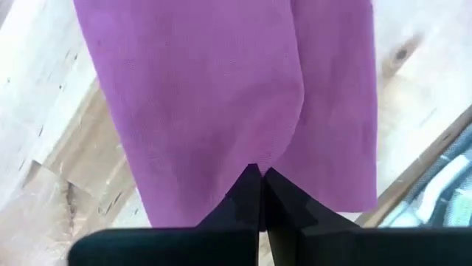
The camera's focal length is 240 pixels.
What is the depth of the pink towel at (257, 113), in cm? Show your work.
Actual span: about 14.0 cm
Endpoints: (111, 113), (375, 113)
Span in the image = 375 - 111 = 264 px
Depth = focal length * actual span / span in the image = 240 * 14.0 / 264 = 12.7 cm
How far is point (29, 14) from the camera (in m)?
0.115
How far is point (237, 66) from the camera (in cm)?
12.0
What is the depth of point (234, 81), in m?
0.122
